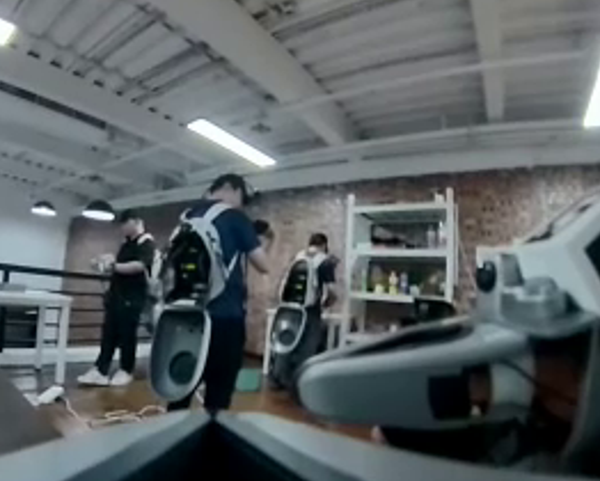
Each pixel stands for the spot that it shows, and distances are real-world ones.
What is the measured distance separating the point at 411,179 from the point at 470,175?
64.1 centimetres

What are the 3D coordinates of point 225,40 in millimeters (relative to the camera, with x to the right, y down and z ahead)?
(-445, -1374, 2131)

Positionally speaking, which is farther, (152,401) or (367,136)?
(367,136)

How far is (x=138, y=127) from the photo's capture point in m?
3.461

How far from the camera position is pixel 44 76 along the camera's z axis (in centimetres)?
244.2

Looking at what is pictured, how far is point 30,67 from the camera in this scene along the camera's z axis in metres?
2.308

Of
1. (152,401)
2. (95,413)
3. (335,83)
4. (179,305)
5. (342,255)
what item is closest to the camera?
(179,305)

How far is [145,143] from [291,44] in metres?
2.557

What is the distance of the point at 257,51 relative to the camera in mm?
2417

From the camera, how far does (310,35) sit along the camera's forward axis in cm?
253.6

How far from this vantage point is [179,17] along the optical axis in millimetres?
1797

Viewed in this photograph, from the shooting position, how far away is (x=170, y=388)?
1.383 meters

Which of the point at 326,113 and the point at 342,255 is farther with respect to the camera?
the point at 342,255

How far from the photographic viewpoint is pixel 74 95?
2.741m

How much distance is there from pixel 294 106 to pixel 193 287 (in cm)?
196.5

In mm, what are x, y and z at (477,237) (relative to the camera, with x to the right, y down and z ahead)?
(1827, -40, 3554)

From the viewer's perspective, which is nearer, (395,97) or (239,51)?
(239,51)

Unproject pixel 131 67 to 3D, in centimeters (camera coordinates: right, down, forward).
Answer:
(-150.9, -167.9, 279.7)

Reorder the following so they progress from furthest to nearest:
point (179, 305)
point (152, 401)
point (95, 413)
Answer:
point (152, 401), point (95, 413), point (179, 305)

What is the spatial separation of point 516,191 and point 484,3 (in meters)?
2.159

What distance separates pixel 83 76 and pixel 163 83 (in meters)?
0.835

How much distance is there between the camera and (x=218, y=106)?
3620mm

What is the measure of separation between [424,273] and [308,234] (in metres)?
1.525
